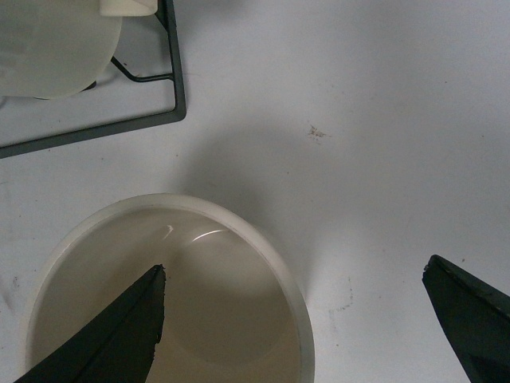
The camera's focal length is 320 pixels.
Before approaching the cup at (215, 296), how far must I move horizontally and vertically to be lined up?
A: left 31 millimetres, up 70 millimetres
B: left 31 millimetres, down 70 millimetres
C: right 31 millimetres, up 70 millimetres
D: right 31 millimetres, down 70 millimetres
-> B
What forward advance puts the fingertips level with the cup at (215, 296)?
A: 159 millimetres
B: 90 millimetres
C: 51 millimetres
-> C
